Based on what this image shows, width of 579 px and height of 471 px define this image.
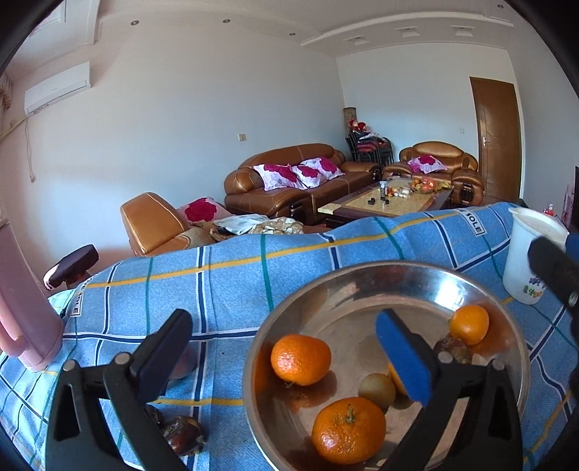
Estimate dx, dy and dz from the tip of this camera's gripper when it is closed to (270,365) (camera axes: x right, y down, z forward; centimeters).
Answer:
(-0.9, 5.7, 2.5)

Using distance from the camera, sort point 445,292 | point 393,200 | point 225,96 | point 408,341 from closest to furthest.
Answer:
1. point 408,341
2. point 445,292
3. point 393,200
4. point 225,96

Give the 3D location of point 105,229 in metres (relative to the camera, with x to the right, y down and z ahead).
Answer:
(-1.793, -0.189, 1.709)

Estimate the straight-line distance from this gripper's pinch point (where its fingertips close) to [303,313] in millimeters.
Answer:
80

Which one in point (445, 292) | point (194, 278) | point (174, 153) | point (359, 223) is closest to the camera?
point (445, 292)

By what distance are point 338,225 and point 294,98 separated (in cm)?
256.5

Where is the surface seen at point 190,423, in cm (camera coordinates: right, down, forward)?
(-6.8, 12.9, 11.4)

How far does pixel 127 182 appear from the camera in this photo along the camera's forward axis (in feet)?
5.81

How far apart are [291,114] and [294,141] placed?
0.44 meters

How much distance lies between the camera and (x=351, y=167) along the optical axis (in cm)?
306.4

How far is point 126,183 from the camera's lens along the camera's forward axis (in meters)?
1.76

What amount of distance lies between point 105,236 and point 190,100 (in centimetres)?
175.4

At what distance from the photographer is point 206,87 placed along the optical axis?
2022 mm

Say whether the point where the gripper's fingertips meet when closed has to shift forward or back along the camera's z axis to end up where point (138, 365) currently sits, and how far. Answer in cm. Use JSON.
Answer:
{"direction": "back", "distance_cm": 7.1}

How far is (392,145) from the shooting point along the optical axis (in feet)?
11.16

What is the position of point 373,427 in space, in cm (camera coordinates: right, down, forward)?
(5.2, 10.3, 8.8)

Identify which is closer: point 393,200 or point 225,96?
point 393,200

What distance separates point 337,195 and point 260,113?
154.4cm

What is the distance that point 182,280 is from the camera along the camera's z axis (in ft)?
0.80

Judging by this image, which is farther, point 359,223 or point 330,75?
point 330,75

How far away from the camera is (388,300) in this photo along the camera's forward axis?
0.706 feet

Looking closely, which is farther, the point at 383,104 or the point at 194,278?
the point at 383,104

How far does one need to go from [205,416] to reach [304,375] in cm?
9.0

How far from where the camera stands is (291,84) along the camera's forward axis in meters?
2.79

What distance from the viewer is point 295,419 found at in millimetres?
127

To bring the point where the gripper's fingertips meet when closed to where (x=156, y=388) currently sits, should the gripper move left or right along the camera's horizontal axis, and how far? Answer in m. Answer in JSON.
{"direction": "left", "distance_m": 0.049}

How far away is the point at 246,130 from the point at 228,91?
1.994 feet
